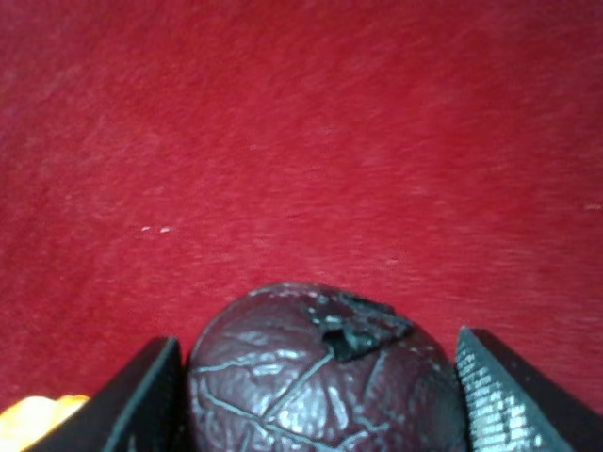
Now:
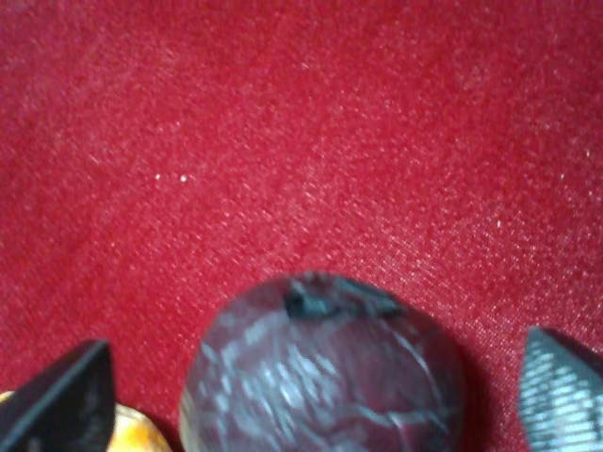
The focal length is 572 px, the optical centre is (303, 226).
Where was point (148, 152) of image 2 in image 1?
[137, 209]
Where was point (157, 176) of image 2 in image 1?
[145, 228]
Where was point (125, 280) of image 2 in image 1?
[120, 308]
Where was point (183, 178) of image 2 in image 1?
[164, 229]
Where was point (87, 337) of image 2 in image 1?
[91, 353]
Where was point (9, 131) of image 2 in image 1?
[29, 194]
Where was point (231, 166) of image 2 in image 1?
[200, 220]
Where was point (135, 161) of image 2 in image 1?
[127, 217]
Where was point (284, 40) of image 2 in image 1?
[238, 128]
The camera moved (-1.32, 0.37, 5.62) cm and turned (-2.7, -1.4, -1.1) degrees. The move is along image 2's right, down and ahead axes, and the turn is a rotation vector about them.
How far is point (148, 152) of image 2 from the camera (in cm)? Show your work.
Match in image 1: (137, 209)
Lens distortion: small
Without the rotation = (137, 209) rotated by (2.7, 1.4, 1.1) degrees = (152, 179)
Parallax in y = 179 - 152 = 27 px
Pixels from centre = 179 - 226 = -47 px
Depth = (focal length * move down - pixels from centre * move ahead) / parallax = (572 * 0.37 - (-47) * 5.62) / 27 = (211.64 - (-264.14)) / 27 = 475.78 / 27 = 17.6 cm
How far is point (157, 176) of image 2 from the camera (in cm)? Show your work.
Match in image 1: (145, 228)
Lens distortion: small
Without the rotation = (145, 228) rotated by (2.7, 1.4, 1.1) degrees = (160, 198)
Parallax in y = 198 - 176 = 22 px
Pixels from centre = 198 - 226 = -28 px
Depth = (focal length * move down - pixels from centre * move ahead) / parallax = (572 * 0.37 - (-28) * 5.62) / 22 = (211.64 - (-157.36)) / 22 = 369 / 22 = 16.8 cm
